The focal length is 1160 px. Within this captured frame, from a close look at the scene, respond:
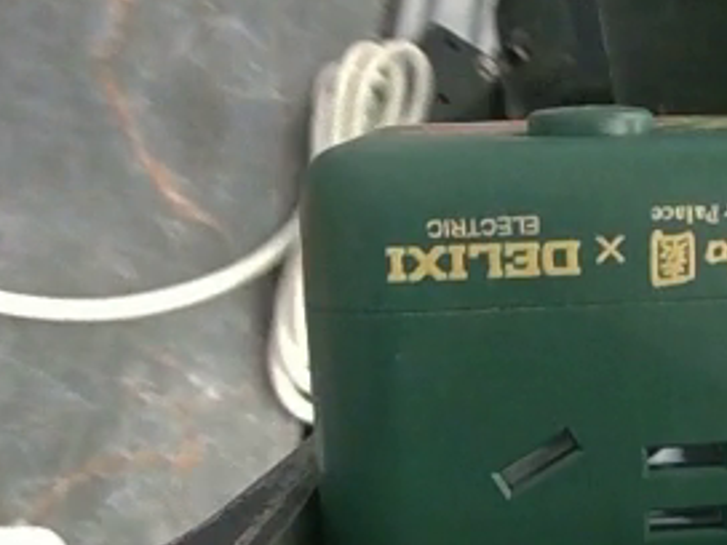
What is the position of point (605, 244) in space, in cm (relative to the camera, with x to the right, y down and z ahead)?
(2.2, -0.3, 10.4)

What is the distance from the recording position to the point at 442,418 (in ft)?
0.356

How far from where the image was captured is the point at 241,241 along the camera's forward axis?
1.602 feet

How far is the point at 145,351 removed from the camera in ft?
1.442

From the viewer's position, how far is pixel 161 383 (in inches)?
17.21

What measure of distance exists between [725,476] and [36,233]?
36.5 centimetres

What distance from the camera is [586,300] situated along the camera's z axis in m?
0.105

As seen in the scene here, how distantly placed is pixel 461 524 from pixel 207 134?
16.04 inches

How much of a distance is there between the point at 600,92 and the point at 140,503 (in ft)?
0.723

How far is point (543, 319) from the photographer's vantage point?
0.106m

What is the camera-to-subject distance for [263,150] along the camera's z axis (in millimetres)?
516

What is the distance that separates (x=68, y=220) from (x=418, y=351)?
1.175 ft

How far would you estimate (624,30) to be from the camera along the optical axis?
0.242 meters

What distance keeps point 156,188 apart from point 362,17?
17.0 centimetres

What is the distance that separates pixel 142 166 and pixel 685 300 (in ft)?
1.290

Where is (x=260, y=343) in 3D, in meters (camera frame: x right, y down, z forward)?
(-0.037, 0.028, 0.467)

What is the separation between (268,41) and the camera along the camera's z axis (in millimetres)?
547

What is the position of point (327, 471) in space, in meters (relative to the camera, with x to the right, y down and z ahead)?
(-0.003, 0.019, 0.114)
